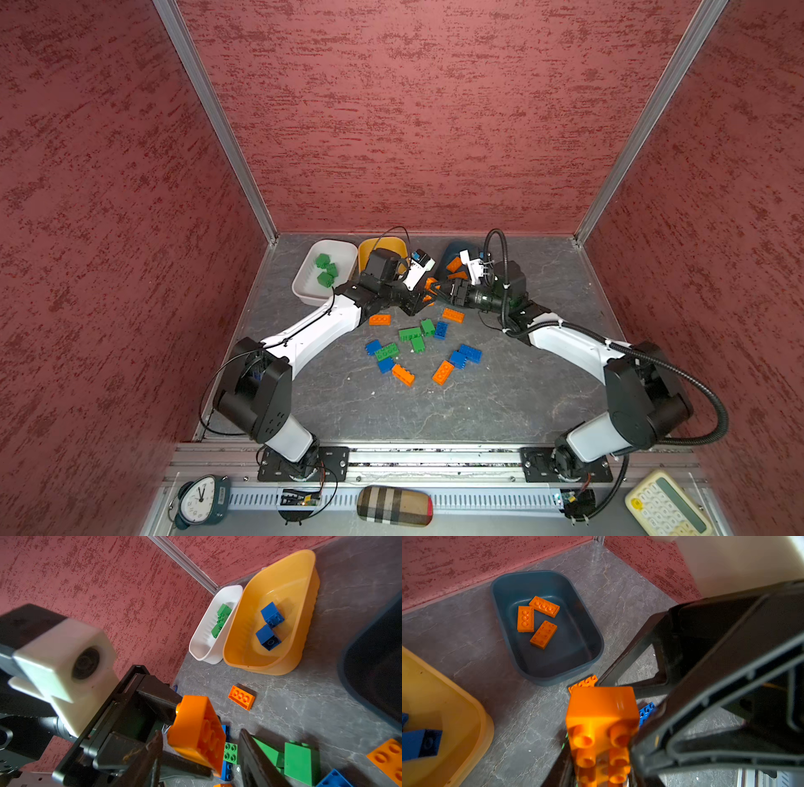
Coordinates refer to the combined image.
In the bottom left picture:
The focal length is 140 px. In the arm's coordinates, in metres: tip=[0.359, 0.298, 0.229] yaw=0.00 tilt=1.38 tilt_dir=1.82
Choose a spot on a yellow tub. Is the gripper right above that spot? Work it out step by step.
Yellow tub: pixel (282, 579)
Going straight down, the gripper lands at: (196, 738)
Gap right in the picture ≈ 0.120 m
Gap up in the picture ≈ 0.337 m
Picture right, in the arm's axes = (cos(yaw), sin(yaw)) = (cos(0.00), sin(0.00)) = (1.000, 0.000)
Picture up, in the arm's axes = (-sin(yaw), cos(yaw)) = (0.000, 1.000)
Move = gap right × picture right + gap up × picture up = 0.120 × (1.000, 0.000) + 0.337 × (0.000, 1.000) = (0.120, 0.337) m
Goal = tip + move = (0.359, 0.298) + (0.120, 0.337) = (0.479, 0.635) m
Length of the move = √(0.120² + 0.337²) = 0.358 m
Lined up (within 0.02 m)? 0.358 ≥ 0.02, so no
